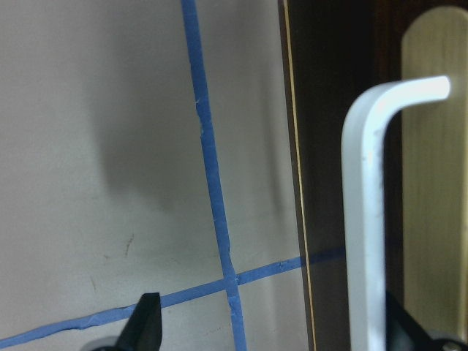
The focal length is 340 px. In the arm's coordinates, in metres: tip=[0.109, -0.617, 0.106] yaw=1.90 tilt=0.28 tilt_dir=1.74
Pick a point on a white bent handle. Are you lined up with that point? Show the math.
White bent handle: at (371, 112)
Where the gripper would land: (214, 230)
Gap right in the image ≈ 0.030 m
Gap up in the image ≈ 0.085 m
Image right, in the arm's axes = (cos(yaw), sin(yaw)) = (cos(1.90), sin(1.90)) = (-0.323, 0.946)
Image up, in the arm's axes = (-sin(yaw), cos(yaw)) = (-0.946, -0.323)
Move = gap right × image right + gap up × image up = 0.030 × (-0.323, 0.946) + 0.085 × (-0.946, -0.323) = (-0.090, 0.001) m
New position = tip + move = (0.109, -0.617) + (-0.090, 0.001) = (0.019, -0.616) m
Length of the move = √((-0.090)² + 0.001²) = 0.090 m
Lined up (within 0.02 m)? 0.090 ≥ 0.02, so no
